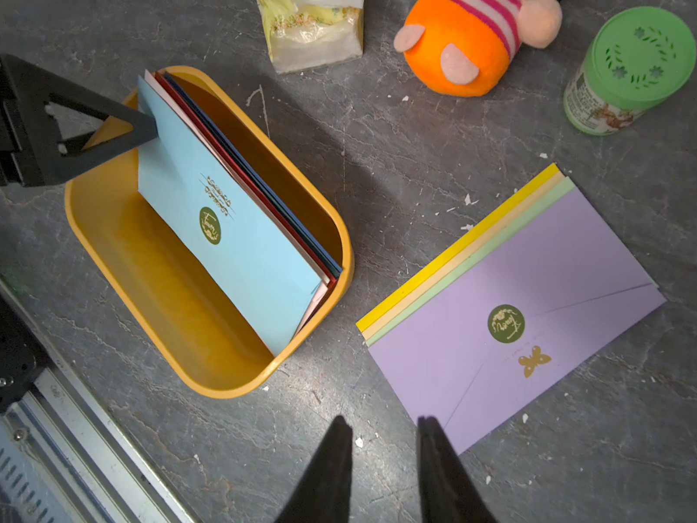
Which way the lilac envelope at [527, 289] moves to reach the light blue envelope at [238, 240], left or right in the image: left.
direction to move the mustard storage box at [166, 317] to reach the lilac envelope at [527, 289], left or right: right
